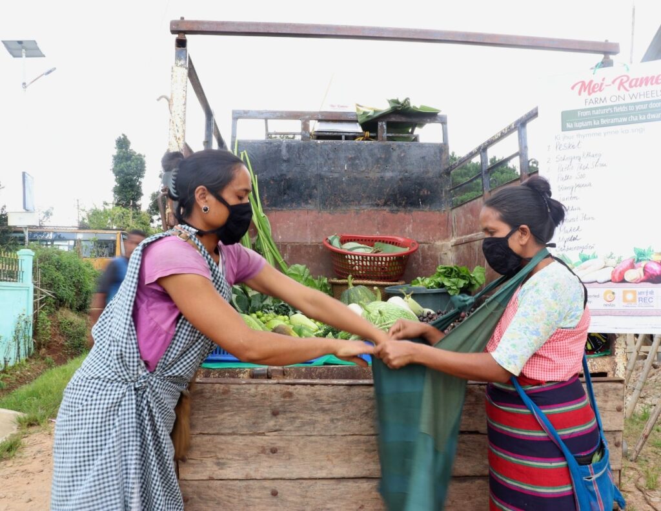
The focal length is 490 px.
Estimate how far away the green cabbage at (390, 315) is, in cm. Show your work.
Edges: (371, 302), (416, 321)
Actual size ~ 29.5 cm
Size in the image = sqrt((416 - 371)**2 + (321 - 302)**2) = 49 px
Depth = focal length * actual size / size in the image = 490 * 29.5 / 49 = 295.0 cm
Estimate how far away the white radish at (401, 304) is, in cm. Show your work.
Edges: (387, 300), (412, 311)
Actual size ~ 18.3 cm
Size in the image = sqrt((412 - 387)**2 + (311 - 300)**2) = 27 px
Depth = focal length * actual size / size in the image = 490 * 18.3 / 27 = 332.1 cm
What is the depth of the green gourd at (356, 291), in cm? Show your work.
Edges: (347, 279), (376, 299)
Actual size ~ 28.0 cm
Size in the image = sqrt((376 - 347)**2 + (299 - 279)**2) = 35 px
Depth = focal length * actual size / size in the image = 490 * 28.0 / 35 = 392.0 cm
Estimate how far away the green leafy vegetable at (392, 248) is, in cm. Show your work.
Edges: (373, 247), (407, 249)
Actual size ~ 30.6 cm
Size in the image = sqrt((407 - 373)**2 + (249 - 247)**2) = 34 px
Depth = focal length * actual size / size in the image = 490 * 30.6 / 34 = 441.0 cm
